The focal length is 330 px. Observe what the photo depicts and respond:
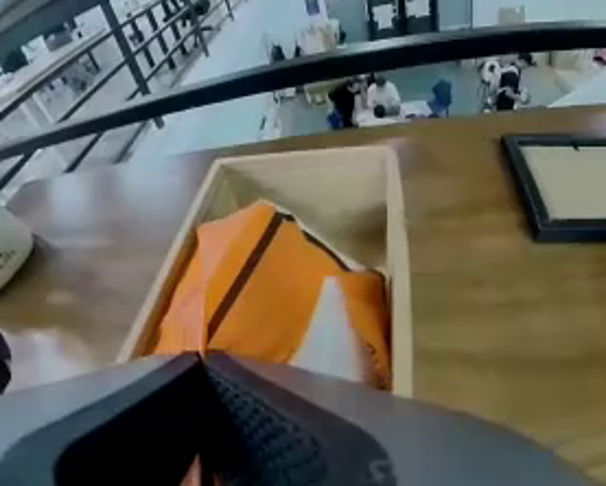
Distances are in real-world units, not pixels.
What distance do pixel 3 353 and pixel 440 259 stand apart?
242 millimetres

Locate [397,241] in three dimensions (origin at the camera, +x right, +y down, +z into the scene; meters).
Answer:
(0.042, 0.000, 0.154)

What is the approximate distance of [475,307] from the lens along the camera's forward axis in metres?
0.208

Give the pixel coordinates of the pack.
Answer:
(272, 294)

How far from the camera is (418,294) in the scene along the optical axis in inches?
8.66

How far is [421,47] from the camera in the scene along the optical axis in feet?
1.199

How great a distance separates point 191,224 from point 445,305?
0.163 meters

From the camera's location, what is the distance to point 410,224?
10.15 inches

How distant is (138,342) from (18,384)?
0.181 metres

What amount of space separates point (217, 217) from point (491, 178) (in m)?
0.225

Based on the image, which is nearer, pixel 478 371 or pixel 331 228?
pixel 478 371

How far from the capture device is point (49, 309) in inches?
9.83

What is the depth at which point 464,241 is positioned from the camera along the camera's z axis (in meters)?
0.239

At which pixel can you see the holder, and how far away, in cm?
(399, 270), 14.1 cm

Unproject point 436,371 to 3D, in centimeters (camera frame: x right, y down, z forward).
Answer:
(7.6, 7.2, 18.8)

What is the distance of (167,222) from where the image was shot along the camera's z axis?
1.012 feet

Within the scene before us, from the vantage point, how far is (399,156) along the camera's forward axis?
30.9 cm

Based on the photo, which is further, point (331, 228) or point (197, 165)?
point (197, 165)
